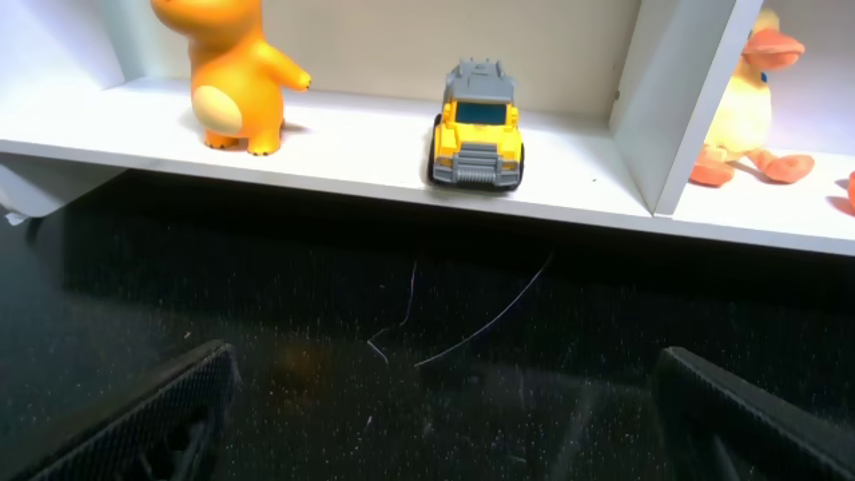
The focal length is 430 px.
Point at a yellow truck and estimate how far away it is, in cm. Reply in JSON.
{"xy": [476, 155], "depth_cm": 26.8}
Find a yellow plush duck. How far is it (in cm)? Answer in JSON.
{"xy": [738, 134], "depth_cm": 31.0}
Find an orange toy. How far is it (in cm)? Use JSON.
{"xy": [242, 68], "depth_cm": 30.0}
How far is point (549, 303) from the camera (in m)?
0.348
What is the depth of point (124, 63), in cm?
47.7
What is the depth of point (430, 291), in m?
0.355
